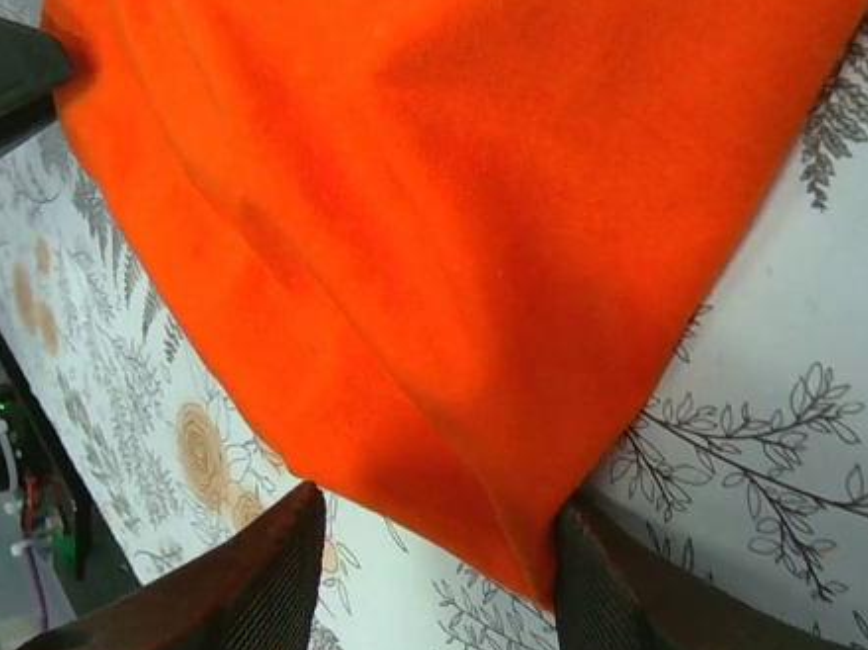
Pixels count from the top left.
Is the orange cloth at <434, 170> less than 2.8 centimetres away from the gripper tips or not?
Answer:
No
